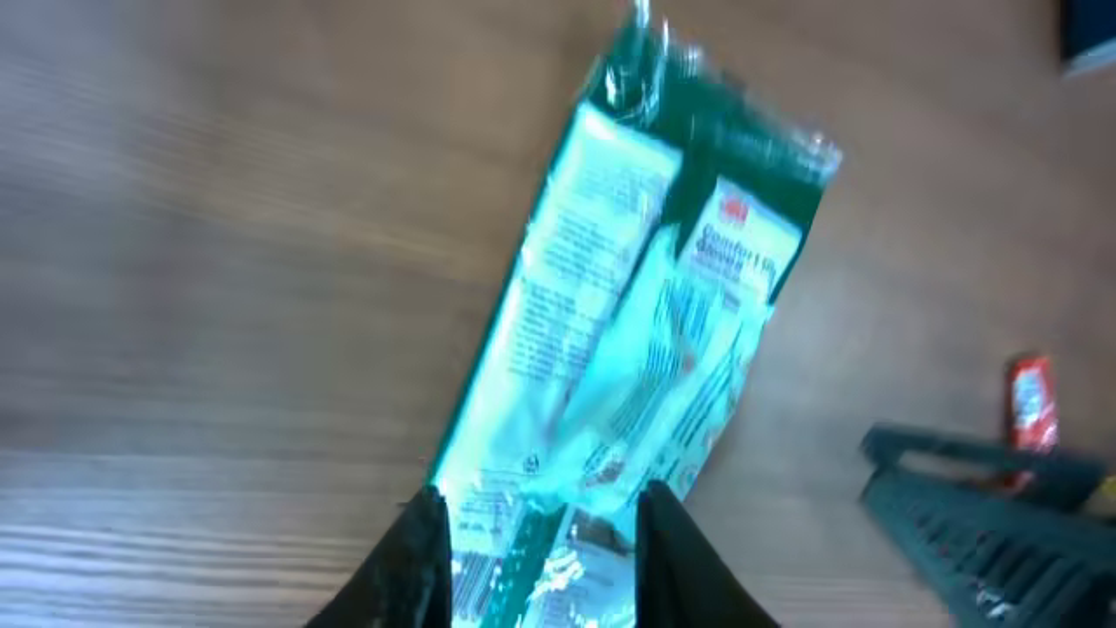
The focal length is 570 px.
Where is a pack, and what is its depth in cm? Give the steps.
Position in the image: (630, 299)
Endpoints: (502, 294), (740, 394)
Apparent size = √((740 − 502)² + (394 − 294)²) = 258 px
Real size ≈ 11.1 cm
Depth = focal length × real size / apparent size = 570 × 11.1 / 258 = 24.5 cm
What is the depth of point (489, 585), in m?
0.248
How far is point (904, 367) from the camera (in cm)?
33.2
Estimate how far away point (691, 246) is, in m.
0.257
